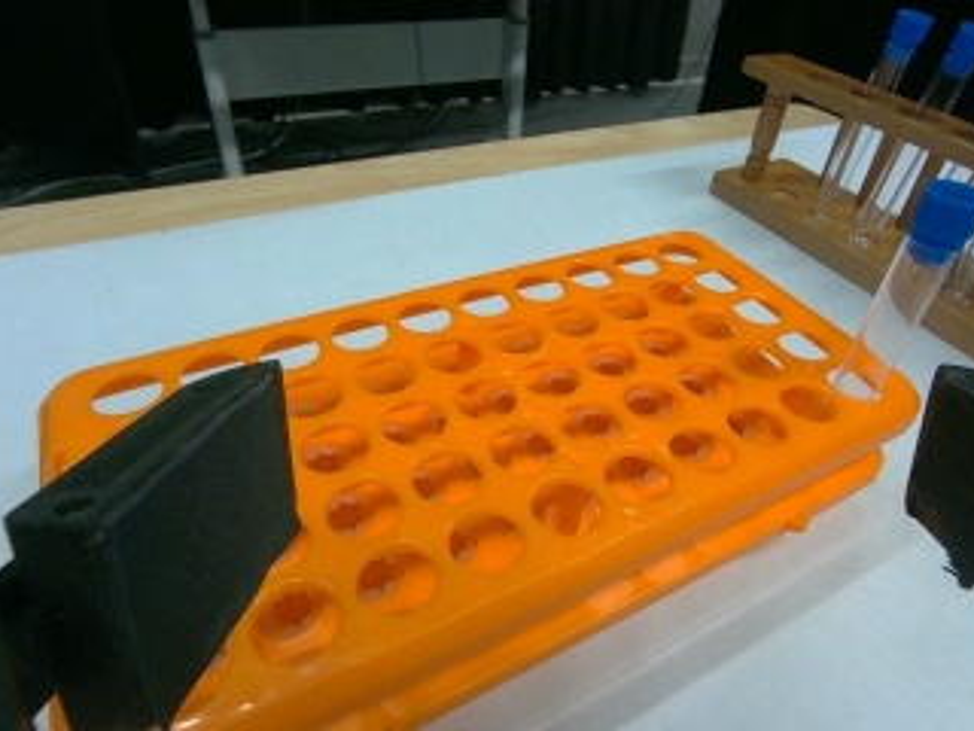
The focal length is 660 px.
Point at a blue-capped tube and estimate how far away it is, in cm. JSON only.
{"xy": [954, 205], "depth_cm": 16.7}
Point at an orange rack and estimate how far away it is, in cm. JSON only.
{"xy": [573, 424], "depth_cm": 19.5}
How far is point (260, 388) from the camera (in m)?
0.08
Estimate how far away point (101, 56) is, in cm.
129.0
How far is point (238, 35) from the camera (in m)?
1.45
